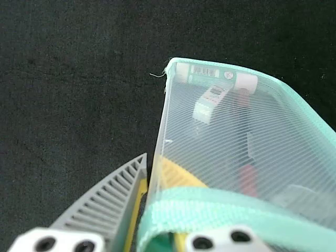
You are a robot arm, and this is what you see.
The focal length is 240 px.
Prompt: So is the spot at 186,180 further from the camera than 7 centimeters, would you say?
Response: yes

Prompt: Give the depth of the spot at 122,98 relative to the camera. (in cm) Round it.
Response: 31

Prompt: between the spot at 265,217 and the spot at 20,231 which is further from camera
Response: spot at 20,231

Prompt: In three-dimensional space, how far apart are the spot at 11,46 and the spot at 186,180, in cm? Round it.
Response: 32

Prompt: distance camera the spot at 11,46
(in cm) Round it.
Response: 31

